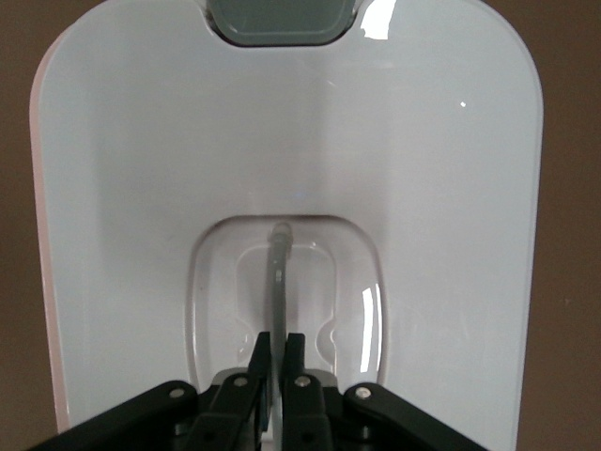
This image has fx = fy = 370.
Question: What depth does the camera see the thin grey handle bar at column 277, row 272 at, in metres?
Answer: ~0.161 metres

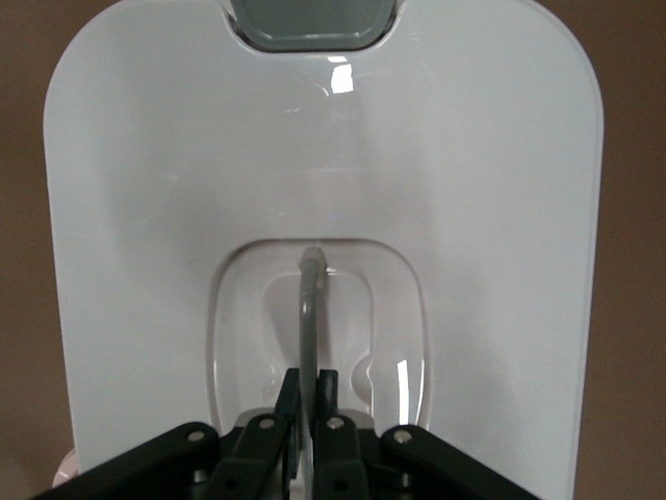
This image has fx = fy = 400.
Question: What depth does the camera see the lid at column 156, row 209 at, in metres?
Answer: ~0.165 metres

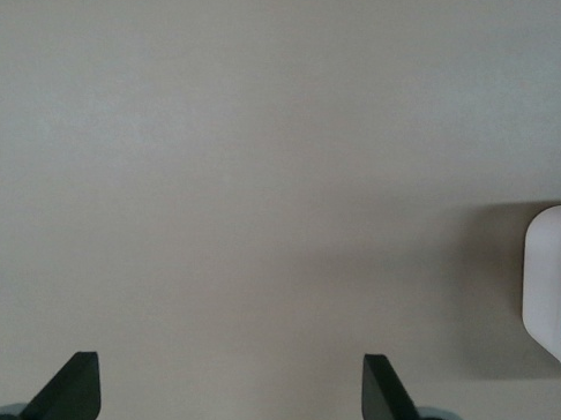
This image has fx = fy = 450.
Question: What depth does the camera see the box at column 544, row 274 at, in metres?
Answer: ~0.567 metres

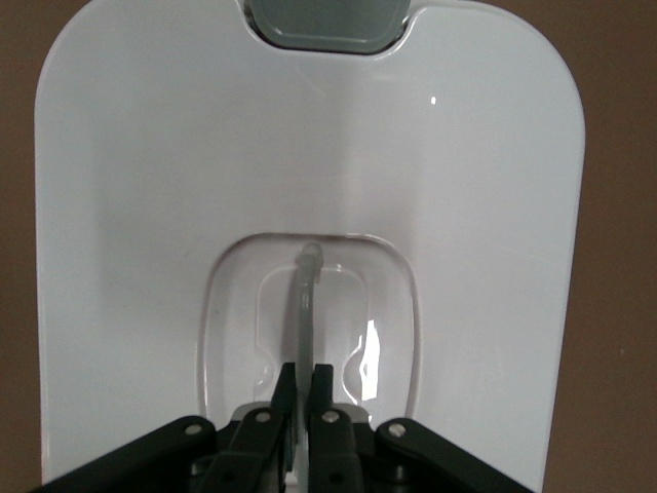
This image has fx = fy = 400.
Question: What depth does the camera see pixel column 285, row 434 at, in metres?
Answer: ~0.121 metres

